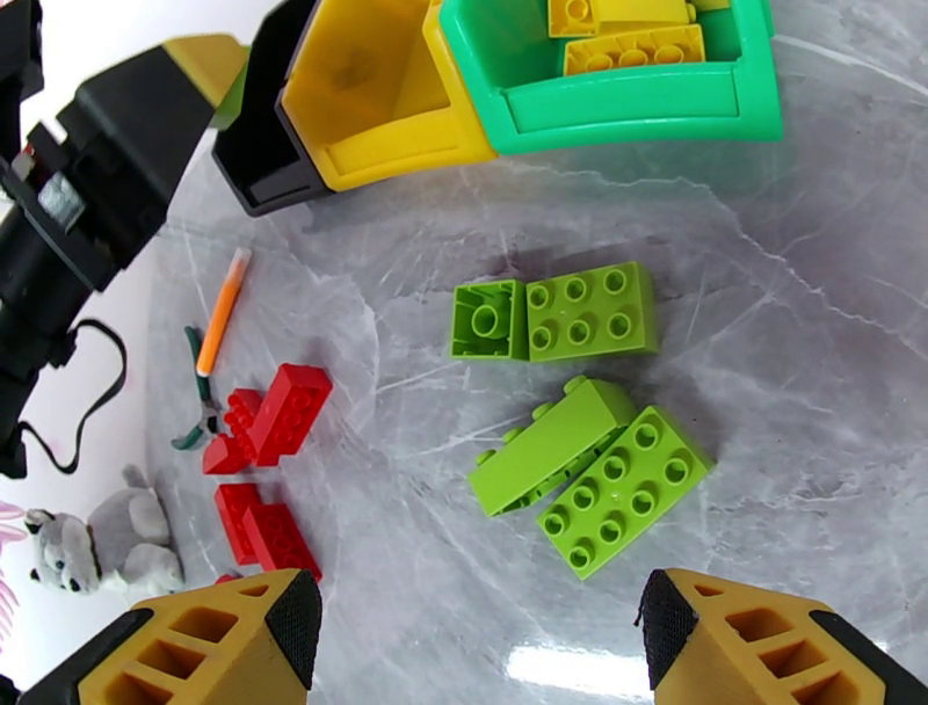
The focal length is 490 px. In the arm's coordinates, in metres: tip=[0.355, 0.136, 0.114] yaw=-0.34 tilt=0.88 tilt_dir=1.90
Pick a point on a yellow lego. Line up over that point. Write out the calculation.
Yellow lego: pixel (672, 45)
Going straight down, the gripper lands at: (632, 528)
Gap right in the image ≈ 0.041 m
Gap up in the image ≈ 0.180 m
Image right, in the arm's axes = (cos(yaw), sin(yaw)) = (cos(-0.34), sin(-0.34)) = (0.943, -0.333)
Image up, in the arm's axes = (-sin(yaw), cos(yaw)) = (0.333, 0.943)
Move = gap right × image right + gap up × image up = 0.041 × (0.943, -0.333) + 0.180 × (0.333, 0.943) = (0.099, 0.156) m
Target = tip + move = (0.355, 0.136) + (0.099, 0.156) = (0.454, 0.292) m
Length of the move = √(0.099² + 0.156²) = 0.185 m
Lined up to begin with (within 0.02 m)? 0.185 ≥ 0.02, so no
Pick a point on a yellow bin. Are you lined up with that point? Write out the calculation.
Yellow bin: pixel (375, 101)
Going straight down, the gripper lands at: (632, 528)
Gap right in the image ≈ -0.139 m
Gap up in the image ≈ 0.237 m
Image right, in the arm's axes = (cos(yaw), sin(yaw)) = (cos(-0.34), sin(-0.34)) = (0.943, -0.333)
Image up, in the arm's axes = (-sin(yaw), cos(yaw)) = (0.333, 0.943)
Move = gap right × image right + gap up × image up = -0.139 × (0.943, -0.333) + 0.237 × (0.333, 0.943) = (-0.052, 0.270) m
Target = tip + move = (0.355, 0.136) + (-0.052, 0.270) = (0.303, 0.406) m
Length of the move = √((-0.052)² + 0.270²) = 0.275 m
Lined up (within 0.02 m)? 0.275 ≥ 0.02, so no
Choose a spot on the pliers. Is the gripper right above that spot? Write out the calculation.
Pliers: pixel (208, 422)
Going straight down, the gripper lands at: (632, 528)
Gap right in the image ≈ -0.389 m
Gap up in the image ≈ 0.042 m
Image right, in the arm's axes = (cos(yaw), sin(yaw)) = (cos(-0.34), sin(-0.34)) = (0.943, -0.333)
Image up, in the arm's axes = (-sin(yaw), cos(yaw)) = (0.333, 0.943)
Move = gap right × image right + gap up × image up = -0.389 × (0.943, -0.333) + 0.042 × (0.333, 0.943) = (-0.353, 0.169) m
Target = tip + move = (0.355, 0.136) + (-0.353, 0.169) = (0.002, 0.305) m
Length of the move = √((-0.353)² + 0.169²) = 0.391 m
Lined up (within 0.02 m)? 0.391 ≥ 0.02, so no
